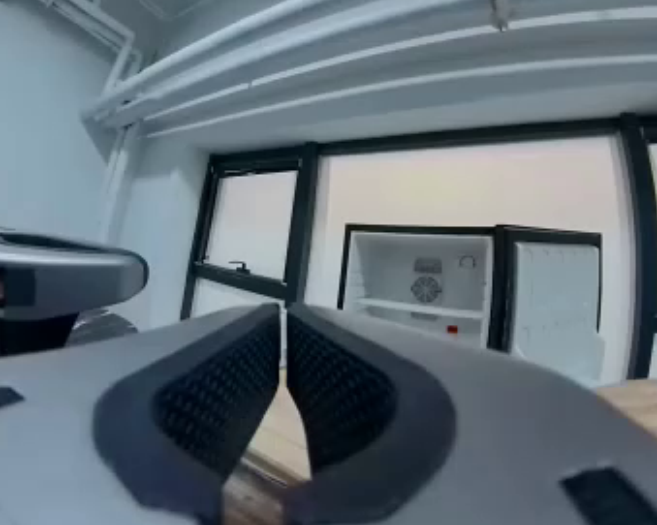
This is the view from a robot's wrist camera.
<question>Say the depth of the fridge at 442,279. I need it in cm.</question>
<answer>About 91.4 centimetres</answer>
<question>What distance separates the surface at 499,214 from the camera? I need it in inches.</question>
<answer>About 49.2 inches</answer>
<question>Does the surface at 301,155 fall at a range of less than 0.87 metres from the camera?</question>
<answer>No</answer>
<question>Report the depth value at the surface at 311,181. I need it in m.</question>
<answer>About 1.605 metres</answer>
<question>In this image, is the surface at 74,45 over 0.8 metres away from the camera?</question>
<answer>Yes</answer>
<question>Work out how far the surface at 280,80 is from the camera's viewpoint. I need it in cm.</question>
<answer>About 130.0 centimetres</answer>
